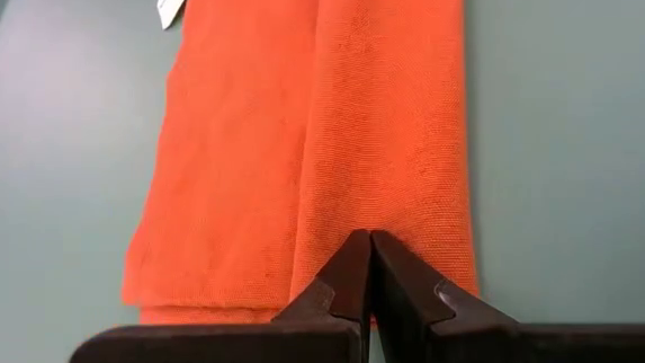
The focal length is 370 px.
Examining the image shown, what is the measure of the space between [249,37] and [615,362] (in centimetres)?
16.7

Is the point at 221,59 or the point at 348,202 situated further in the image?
the point at 221,59

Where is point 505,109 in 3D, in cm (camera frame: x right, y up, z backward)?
(5.6, 2.2, -10.9)

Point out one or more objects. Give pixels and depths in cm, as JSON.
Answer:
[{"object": "napkin", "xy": [310, 127], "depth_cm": 13.1}]

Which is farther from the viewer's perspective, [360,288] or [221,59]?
[221,59]

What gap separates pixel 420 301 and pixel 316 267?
0.05m

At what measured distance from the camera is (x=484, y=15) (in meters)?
0.12

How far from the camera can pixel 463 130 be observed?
0.12 metres

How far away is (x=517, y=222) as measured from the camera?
100mm

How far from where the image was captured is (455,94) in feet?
0.39

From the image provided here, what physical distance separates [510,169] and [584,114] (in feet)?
0.08

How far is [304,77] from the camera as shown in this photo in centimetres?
14.7

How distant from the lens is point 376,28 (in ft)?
0.44

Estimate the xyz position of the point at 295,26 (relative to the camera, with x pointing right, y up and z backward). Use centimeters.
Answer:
(-1.1, 6.6, -15.8)

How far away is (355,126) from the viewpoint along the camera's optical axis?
124mm

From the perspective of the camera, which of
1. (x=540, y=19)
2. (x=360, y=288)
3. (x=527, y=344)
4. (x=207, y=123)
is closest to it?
(x=527, y=344)

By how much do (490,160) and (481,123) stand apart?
0.043ft

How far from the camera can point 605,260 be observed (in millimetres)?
88
